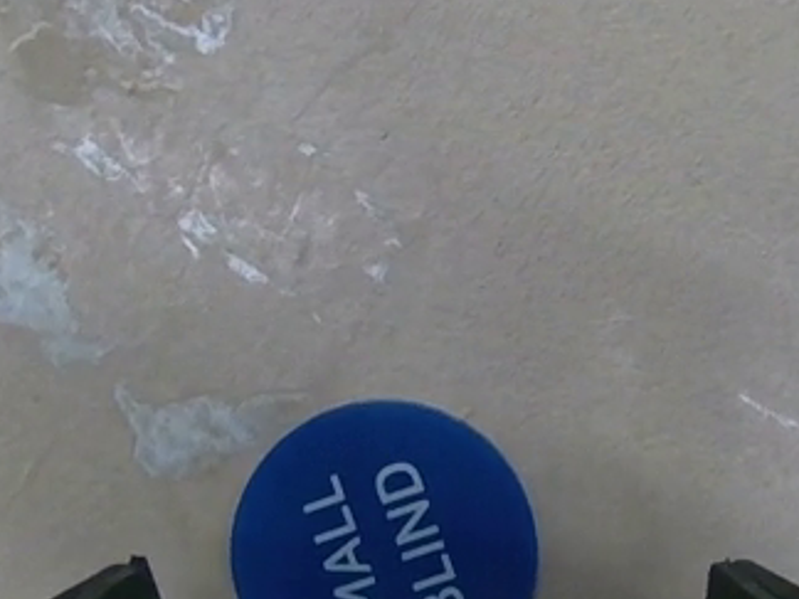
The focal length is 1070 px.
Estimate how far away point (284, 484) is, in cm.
17.0
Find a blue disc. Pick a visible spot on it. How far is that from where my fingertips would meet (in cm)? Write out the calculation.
Where the fingertips would meet: at (431, 577), depth ≈ 14.6 cm
Blue disc: at (381, 521), depth ≈ 16.9 cm
Forward = object depth - fingertip depth = 16.9 - 14.6 = 2.3 cm
Right of the fingertips ≈ -0.8 cm
Down from the fingertips ≈ -0.3 cm
Total distance = √(forward² + right² + down²) = √(2.3² + (-0.8)² + (-0.3)²) = 2.5 cm
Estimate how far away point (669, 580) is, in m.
0.172
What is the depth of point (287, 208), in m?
0.171
